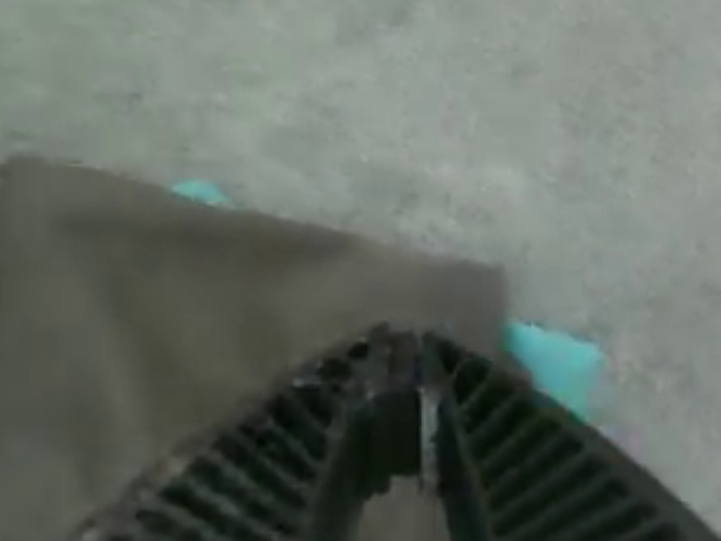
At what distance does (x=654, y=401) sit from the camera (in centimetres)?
42.1

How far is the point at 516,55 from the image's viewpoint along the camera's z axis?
0.43 meters

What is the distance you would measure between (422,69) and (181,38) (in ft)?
0.31

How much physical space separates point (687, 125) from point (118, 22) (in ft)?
0.80

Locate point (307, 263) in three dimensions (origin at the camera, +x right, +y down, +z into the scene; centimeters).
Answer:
(-1.7, -0.2, 34.4)

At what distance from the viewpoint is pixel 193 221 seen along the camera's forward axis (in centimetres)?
33.3

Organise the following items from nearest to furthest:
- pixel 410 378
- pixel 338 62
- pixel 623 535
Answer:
pixel 623 535
pixel 410 378
pixel 338 62

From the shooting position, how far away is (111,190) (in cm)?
32.6

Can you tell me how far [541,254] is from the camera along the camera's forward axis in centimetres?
41.7

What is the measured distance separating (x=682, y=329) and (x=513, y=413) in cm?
33.9

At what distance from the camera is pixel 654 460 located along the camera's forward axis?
1.359ft

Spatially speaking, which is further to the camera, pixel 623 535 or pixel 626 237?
pixel 626 237

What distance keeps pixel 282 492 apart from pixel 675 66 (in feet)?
1.33

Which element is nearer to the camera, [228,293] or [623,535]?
[623,535]

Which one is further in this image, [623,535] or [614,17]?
[614,17]

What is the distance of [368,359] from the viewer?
0.413 feet

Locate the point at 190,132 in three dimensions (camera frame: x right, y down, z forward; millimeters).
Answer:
(-59, -48, 378)

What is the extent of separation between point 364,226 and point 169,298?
0.304ft

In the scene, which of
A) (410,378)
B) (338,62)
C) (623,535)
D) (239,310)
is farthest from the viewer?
(338,62)

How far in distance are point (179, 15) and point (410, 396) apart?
0.959ft

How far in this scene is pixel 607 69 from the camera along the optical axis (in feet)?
1.48

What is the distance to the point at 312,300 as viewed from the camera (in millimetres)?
342

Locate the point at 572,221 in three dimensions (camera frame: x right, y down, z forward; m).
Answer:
(0.086, -0.020, 0.426)
